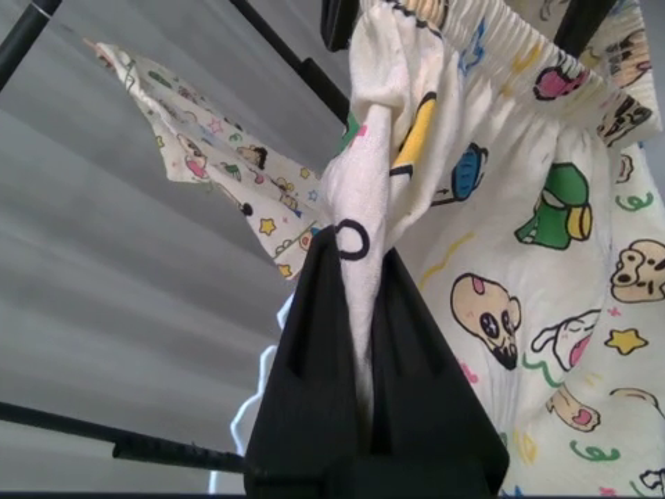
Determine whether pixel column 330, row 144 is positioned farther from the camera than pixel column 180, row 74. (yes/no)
yes
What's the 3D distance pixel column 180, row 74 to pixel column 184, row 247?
0.5 metres
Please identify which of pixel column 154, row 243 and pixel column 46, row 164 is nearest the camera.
pixel column 46, row 164
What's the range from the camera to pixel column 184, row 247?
1.4 metres
